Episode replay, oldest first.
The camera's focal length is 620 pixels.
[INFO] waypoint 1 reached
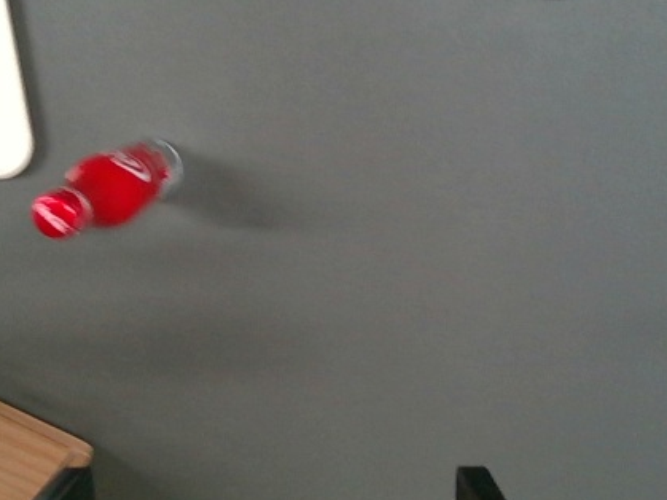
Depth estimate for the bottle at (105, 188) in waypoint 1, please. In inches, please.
16 in
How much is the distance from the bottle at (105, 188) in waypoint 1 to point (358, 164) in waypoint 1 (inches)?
8 in
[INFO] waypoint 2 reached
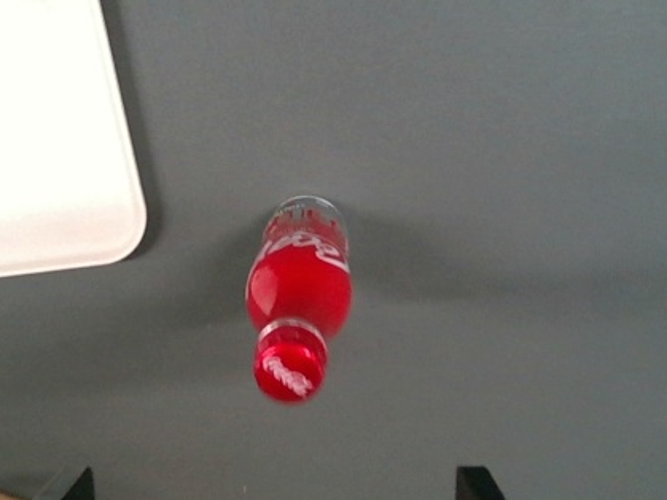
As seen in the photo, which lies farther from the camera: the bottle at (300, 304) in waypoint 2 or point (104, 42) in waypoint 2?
point (104, 42) in waypoint 2
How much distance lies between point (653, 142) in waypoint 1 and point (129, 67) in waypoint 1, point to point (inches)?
17 in
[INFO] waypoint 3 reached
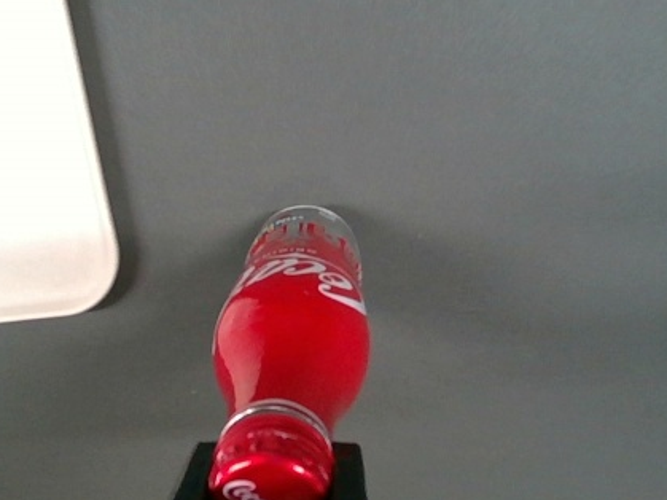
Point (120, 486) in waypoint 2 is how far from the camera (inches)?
18 in
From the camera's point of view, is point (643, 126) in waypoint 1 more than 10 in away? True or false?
true
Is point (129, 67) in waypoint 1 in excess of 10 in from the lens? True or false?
true
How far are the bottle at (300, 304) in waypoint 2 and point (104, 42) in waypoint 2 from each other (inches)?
8 in
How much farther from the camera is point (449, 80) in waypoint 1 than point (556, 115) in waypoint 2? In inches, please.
5 in
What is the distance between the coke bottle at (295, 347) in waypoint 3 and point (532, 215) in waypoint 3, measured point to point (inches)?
8 in
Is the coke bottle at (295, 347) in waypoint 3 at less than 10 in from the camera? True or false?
true
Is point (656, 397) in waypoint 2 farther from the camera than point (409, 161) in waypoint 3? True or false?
true
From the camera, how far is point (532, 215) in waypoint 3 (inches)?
13 in
